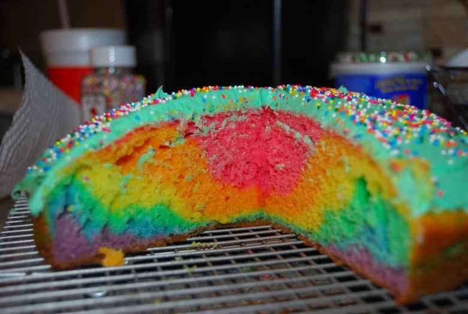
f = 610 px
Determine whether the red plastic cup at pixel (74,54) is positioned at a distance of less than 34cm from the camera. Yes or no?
No
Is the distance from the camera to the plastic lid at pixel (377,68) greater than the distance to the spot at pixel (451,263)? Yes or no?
Yes
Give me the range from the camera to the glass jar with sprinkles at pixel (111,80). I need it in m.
0.563m
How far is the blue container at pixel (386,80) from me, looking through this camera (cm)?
53.1cm
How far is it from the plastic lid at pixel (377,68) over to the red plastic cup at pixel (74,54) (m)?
0.295m
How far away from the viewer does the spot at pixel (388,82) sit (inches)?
20.9in
